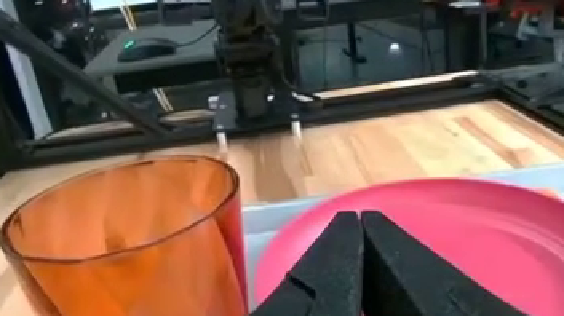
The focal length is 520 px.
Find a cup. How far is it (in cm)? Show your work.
Pixel: (136, 270)
Endpoints: (10, 262), (242, 244)
Apparent size = √((242 − 10)² + (262 − 244)²) = 233 px
Physical size ≈ 7.9 cm
Distance from the camera = focal length × physical size / apparent size = 520 × 7.9 / 233 = 17.6 cm
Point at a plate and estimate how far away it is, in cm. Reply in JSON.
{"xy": [526, 244], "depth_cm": 40.1}
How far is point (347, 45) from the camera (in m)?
4.006
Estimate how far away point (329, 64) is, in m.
3.991
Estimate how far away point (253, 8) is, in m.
0.525
